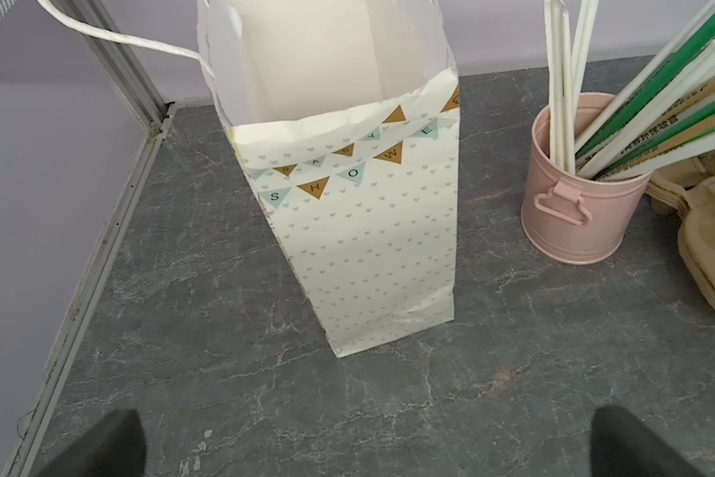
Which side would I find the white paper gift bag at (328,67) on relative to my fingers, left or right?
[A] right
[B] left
[B]
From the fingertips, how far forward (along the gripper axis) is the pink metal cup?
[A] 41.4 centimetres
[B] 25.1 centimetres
[B]
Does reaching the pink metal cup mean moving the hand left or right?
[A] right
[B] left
[A]
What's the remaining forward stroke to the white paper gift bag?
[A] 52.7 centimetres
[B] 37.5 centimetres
[B]
